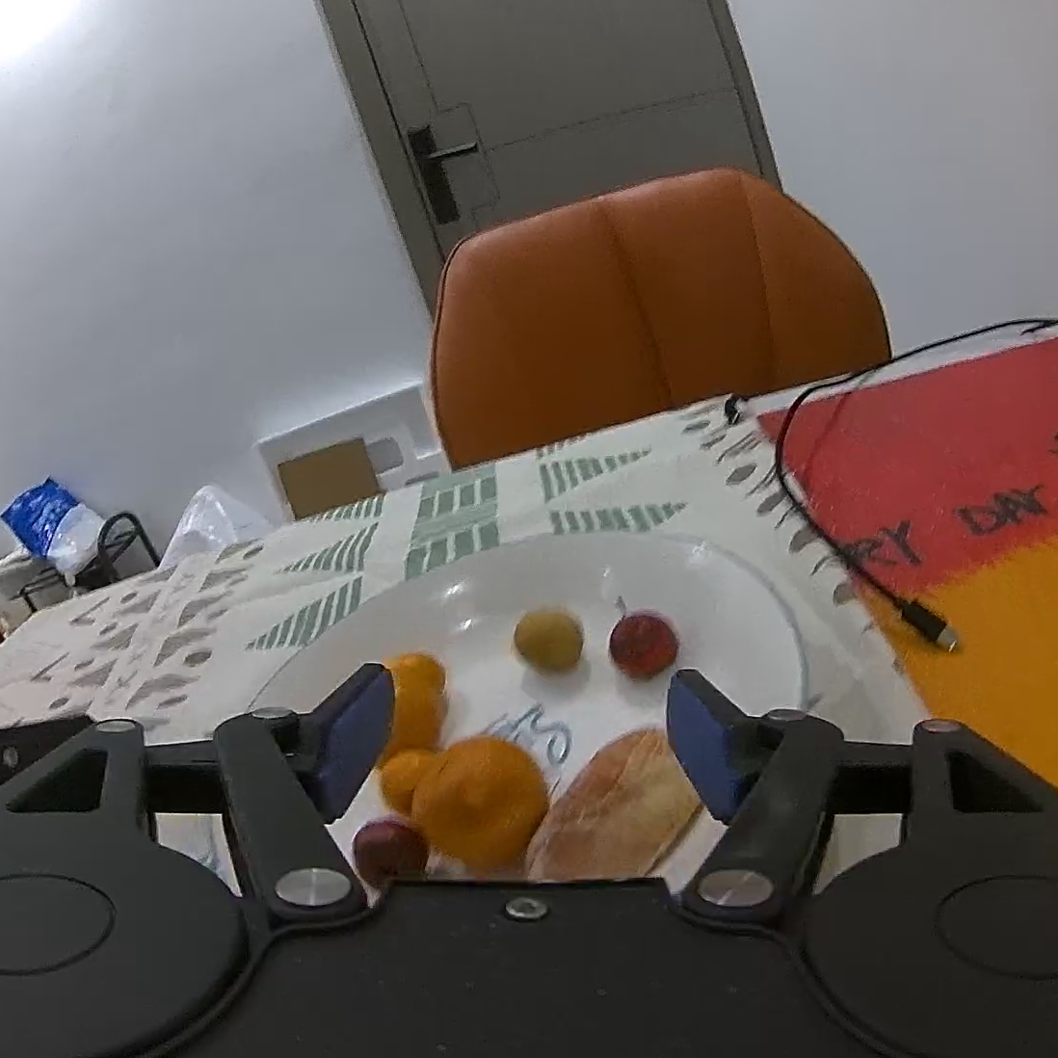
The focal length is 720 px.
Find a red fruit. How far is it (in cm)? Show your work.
Position in the image: (642, 644)
Opposite edges: (619, 668), (667, 621)
Apparent span = √((667 − 619)² + (668 − 621)²) = 67 px
Actual span ≈ 2.4 cm
Depth = focal length × actual span / apparent span = 720 × 2.4 / 67 = 25.8 cm
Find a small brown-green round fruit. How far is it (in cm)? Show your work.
Position in the image: (551, 639)
Opposite edges: (514, 640), (583, 640)
Apparent span = 583 − 514 = 69 px
Actual span ≈ 2.7 cm
Depth = focal length × actual span / apparent span = 720 × 2.7 / 69 = 28.2 cm
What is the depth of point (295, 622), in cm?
39.4
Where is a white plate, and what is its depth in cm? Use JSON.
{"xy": [460, 613], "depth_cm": 30.8}
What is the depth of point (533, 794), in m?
0.19
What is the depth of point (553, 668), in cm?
27.8
